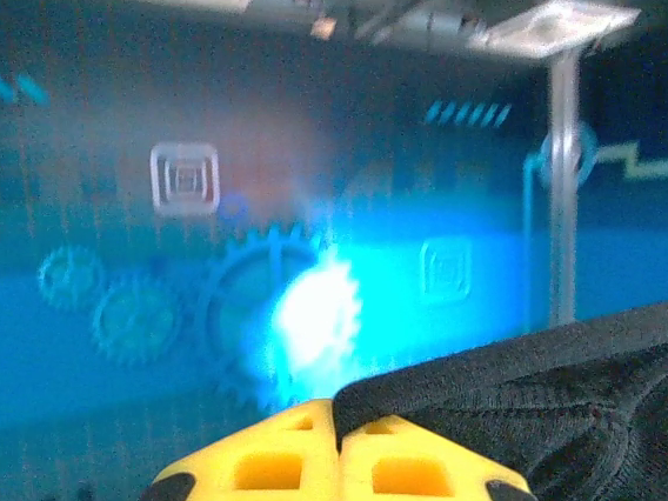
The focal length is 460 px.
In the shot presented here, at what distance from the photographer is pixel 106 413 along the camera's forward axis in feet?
2.022

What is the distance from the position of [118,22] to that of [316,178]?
1.113 ft

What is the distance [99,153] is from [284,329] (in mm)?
362

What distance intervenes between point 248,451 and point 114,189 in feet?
2.013

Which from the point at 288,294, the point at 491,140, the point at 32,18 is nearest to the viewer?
the point at 32,18

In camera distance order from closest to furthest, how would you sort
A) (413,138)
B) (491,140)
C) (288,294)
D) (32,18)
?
1. (32,18)
2. (288,294)
3. (413,138)
4. (491,140)

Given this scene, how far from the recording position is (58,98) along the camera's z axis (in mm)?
572

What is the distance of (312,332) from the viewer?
741 mm

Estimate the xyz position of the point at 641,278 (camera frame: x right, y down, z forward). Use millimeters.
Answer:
(557, 50, 821)

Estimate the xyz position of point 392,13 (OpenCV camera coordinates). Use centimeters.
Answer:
(44.6, -181.4, 353.0)

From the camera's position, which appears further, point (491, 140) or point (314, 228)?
point (491, 140)

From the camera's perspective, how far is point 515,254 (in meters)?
0.920

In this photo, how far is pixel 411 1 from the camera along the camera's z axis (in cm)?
351.4

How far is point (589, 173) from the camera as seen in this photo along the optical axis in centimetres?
89.0

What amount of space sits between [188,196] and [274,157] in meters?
0.142

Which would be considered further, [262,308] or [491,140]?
[491,140]

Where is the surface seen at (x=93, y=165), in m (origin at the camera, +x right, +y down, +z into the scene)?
(-0.313, -0.111, 0.593)

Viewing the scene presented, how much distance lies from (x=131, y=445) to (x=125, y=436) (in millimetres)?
15

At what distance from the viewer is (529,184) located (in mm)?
923

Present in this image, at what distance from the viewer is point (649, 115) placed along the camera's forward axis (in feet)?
2.562

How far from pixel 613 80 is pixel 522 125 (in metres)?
0.166

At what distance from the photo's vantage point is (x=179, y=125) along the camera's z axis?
2.086 feet

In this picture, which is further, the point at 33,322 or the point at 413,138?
the point at 413,138
